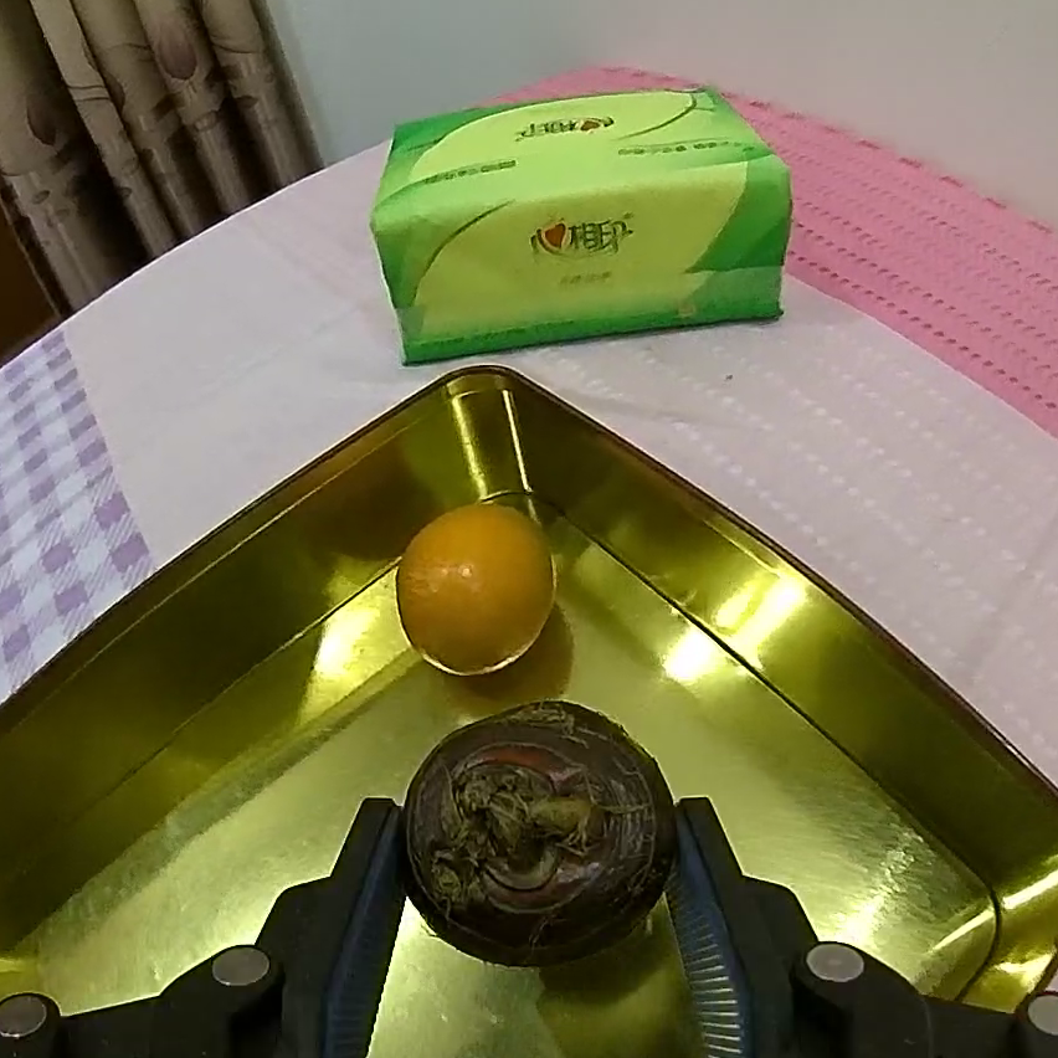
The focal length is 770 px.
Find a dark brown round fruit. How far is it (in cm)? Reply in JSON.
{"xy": [540, 850], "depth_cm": 10.1}
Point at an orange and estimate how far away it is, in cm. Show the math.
Location: (474, 589)
Edge pixels: (452, 508), (501, 668)
Apparent size = √((501 − 452)² + (668 − 508)²) = 167 px
True size ≈ 3.7 cm
Distance from the camera = focal length × true size / apparent size = 770 × 3.7 / 167 = 17.1 cm
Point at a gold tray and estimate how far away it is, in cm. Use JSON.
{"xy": [789, 576], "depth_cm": 13.5}
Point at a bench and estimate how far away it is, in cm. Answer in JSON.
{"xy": [1037, 551], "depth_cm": 18.0}
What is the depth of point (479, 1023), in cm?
14.3
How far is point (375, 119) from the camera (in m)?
0.752
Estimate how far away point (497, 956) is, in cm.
10.5
